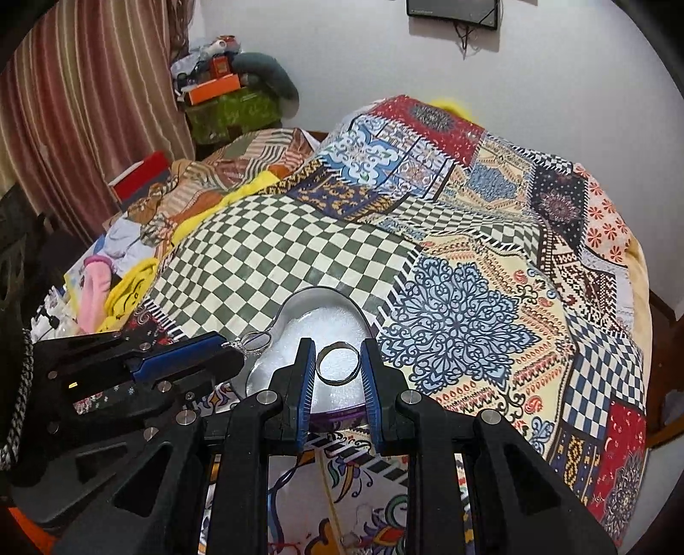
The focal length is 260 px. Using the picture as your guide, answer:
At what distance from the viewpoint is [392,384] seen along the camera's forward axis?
0.285 feet

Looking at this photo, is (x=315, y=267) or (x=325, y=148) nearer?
(x=315, y=267)

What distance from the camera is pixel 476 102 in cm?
87.0

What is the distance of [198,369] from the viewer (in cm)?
11.2

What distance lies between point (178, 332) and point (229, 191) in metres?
0.686

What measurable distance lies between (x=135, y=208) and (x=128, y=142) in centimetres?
97.1

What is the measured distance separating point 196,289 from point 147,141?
5.488 ft

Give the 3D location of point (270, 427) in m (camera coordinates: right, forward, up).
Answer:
(-0.018, 0.069, -0.043)

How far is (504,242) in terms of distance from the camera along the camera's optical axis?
9.99 inches

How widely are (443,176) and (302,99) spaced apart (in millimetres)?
1345

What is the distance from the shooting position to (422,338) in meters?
0.195

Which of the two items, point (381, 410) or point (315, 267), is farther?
point (315, 267)

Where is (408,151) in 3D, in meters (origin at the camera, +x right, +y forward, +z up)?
(0.136, 0.425, 0.239)

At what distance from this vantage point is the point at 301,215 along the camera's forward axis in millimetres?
271

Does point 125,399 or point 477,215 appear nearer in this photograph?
point 125,399

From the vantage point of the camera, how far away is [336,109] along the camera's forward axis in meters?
1.283

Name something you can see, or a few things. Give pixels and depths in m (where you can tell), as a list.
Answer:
- green box (231,109): 1.125 m
- orange box (212,87): 0.983 m
- plain silver band (337,363)

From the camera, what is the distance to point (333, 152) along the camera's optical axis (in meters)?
0.390
